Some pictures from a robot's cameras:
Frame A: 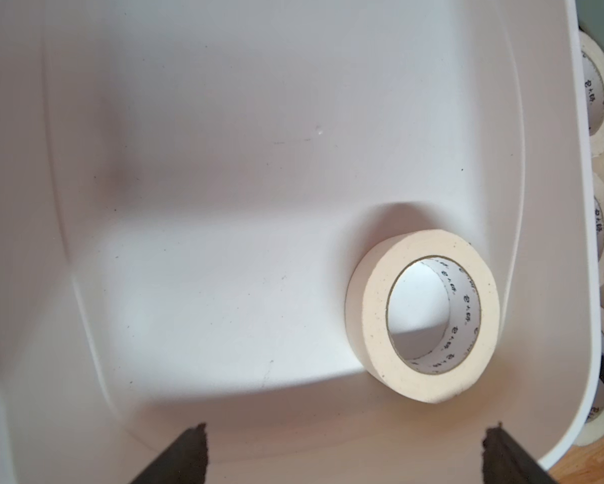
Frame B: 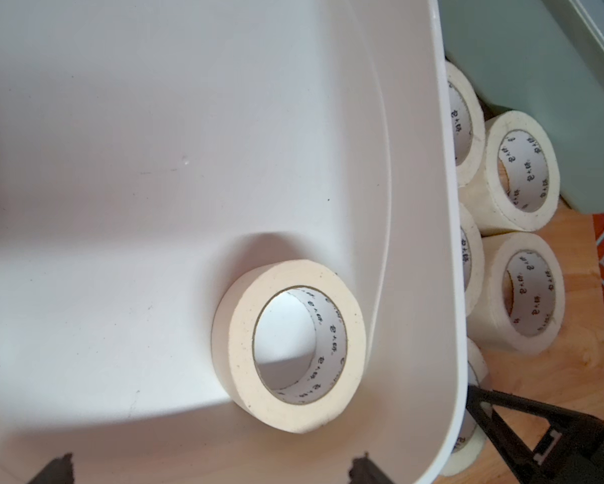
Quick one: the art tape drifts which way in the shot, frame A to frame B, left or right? left
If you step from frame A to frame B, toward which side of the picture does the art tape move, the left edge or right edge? left edge
